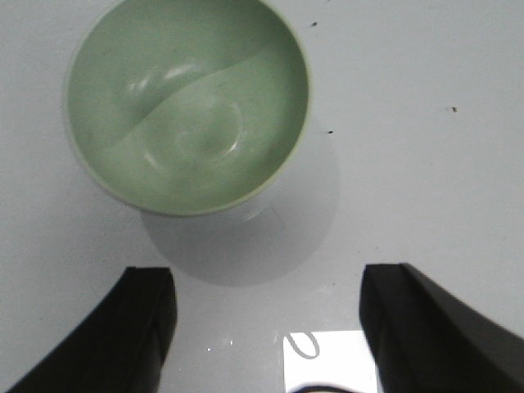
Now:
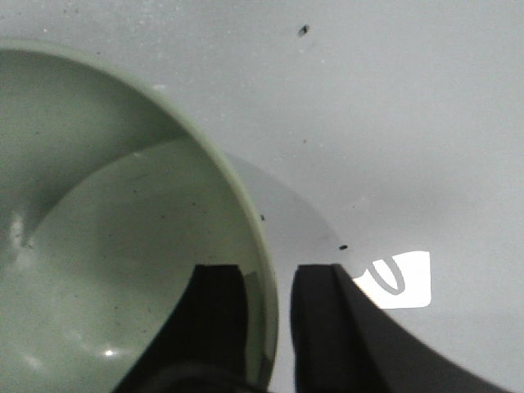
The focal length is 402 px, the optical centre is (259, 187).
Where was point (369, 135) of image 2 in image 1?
[343, 77]
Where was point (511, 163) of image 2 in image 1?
[414, 96]
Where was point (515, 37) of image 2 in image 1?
[411, 38]
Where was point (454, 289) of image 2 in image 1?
[389, 161]
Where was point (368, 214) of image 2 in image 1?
[342, 118]
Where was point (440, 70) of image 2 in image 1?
[377, 50]
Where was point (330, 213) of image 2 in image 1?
[322, 116]
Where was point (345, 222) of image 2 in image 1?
[329, 121]
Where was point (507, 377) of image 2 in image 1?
[422, 214]
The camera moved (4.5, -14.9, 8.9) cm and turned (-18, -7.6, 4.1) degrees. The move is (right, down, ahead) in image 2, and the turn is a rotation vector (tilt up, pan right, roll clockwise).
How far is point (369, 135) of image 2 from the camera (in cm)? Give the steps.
In image 1: (343, 77)
Lens distortion: small
With the camera's turn undone = (343, 77) rotated by (18, 7.6, -4.1) degrees = (405, -95)
Disparity in y = -95 - 135 = -230 px
Pixels from centre = -95 - 187 = -282 px
Depth = (focal length * move down - pixels from centre * move ahead) / disparity = (402 * (-14.9) - (-282) * 8.9) / (-230) = (-5989.8 - (-2509.8)) / (-230) = -3480 / (-230) = 15.1 cm
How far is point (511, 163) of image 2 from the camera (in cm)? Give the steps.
In image 1: (414, 96)
Lens distortion: small
With the camera's turn undone = (414, 96) rotated by (18, 7.6, -4.1) degrees = (494, -81)
Disparity in y = -81 - 163 = -244 px
Pixels from centre = -81 - 187 = -268 px
Depth = (focal length * move down - pixels from centre * move ahead) / disparity = (402 * (-14.9) - (-268) * 8.9) / (-244) = (-5989.8 - (-2385.2)) / (-244) = -3604.6 / (-244) = 14.8 cm
